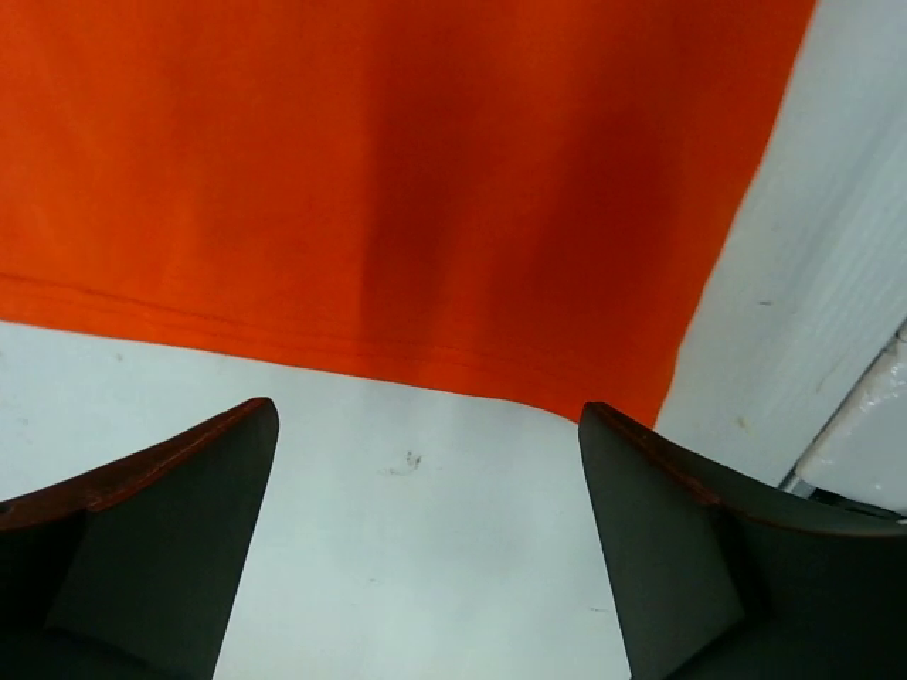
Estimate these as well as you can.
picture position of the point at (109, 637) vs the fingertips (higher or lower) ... Lower.
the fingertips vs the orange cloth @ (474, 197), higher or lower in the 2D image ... Lower.
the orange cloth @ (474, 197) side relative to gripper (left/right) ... Right.
